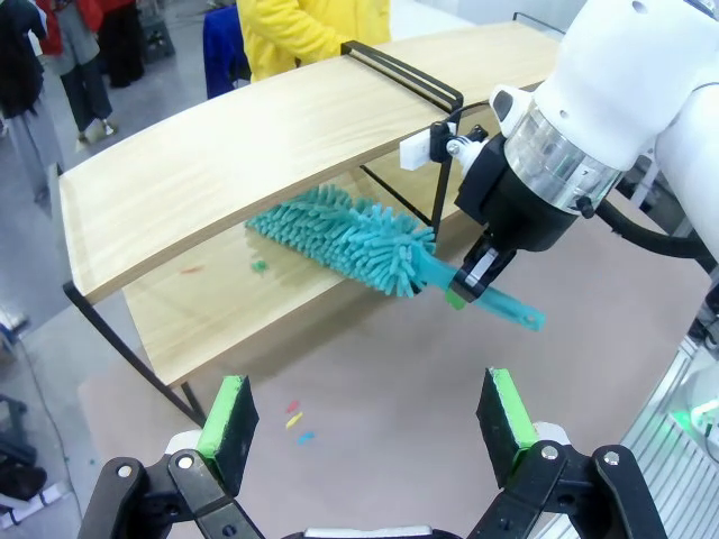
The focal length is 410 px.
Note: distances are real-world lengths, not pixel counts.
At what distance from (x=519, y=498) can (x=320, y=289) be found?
42.8 cm

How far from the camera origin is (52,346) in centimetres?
149.5

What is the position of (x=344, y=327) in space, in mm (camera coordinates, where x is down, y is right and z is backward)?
(82, -24, -642)

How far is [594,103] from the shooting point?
196 millimetres

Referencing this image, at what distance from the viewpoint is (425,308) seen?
2.178 ft

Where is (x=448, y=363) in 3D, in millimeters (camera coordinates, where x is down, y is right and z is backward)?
(135, 138, -607)

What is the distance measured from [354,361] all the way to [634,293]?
56.4 cm

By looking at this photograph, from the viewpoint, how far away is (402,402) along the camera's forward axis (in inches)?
22.47

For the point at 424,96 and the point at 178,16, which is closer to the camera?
the point at 424,96

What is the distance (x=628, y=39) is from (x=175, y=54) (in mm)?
3992

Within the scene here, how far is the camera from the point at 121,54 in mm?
2513

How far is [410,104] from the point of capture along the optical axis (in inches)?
16.58

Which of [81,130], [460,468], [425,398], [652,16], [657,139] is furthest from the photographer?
[81,130]

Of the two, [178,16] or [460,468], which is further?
[178,16]

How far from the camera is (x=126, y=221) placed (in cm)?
32.0

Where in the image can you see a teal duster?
(349,236)

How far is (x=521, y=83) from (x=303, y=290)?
1.290ft

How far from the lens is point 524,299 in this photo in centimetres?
67.4
